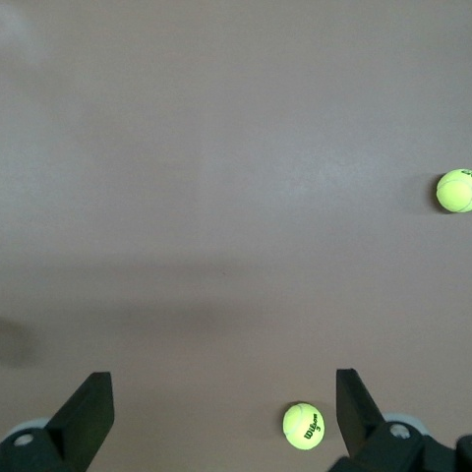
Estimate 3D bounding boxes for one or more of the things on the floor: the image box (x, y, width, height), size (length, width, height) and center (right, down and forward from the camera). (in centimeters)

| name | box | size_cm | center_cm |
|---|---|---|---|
| yellow tennis ball | [283, 403, 41, 47] | [6.3, 5.7, 6.3] | [10.9, 30.9, 62.3] |

